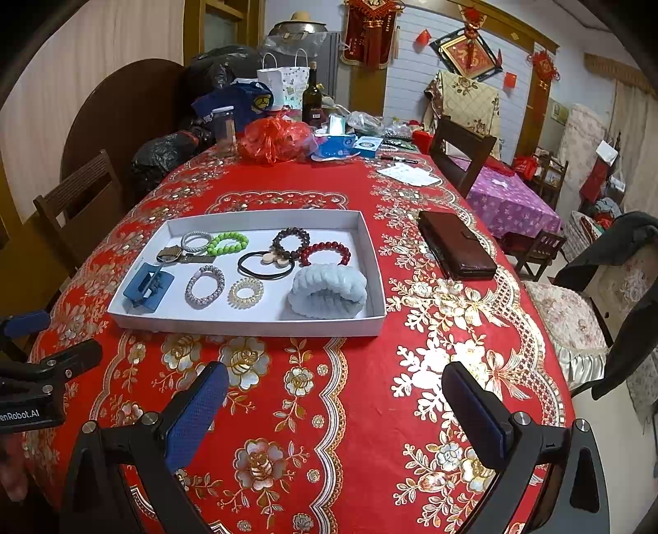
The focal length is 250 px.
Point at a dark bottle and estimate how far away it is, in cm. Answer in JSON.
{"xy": [312, 98], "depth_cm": 74.1}
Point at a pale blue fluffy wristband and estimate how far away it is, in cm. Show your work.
Position in the image: (327, 291)
Edges: (289, 291), (366, 291)
Span in the image = 366 - 289 = 77 px
Physical span ≈ 7.7 cm
Distance from the camera = focal length * physical span / span in the image = 250 * 7.7 / 77 = 25.0 cm
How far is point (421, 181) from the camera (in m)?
0.58
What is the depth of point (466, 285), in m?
0.32
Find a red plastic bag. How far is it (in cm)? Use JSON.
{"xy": [273, 138], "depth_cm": 60.4}
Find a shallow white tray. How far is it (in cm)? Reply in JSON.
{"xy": [255, 326], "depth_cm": 23.7}
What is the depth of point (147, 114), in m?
0.76
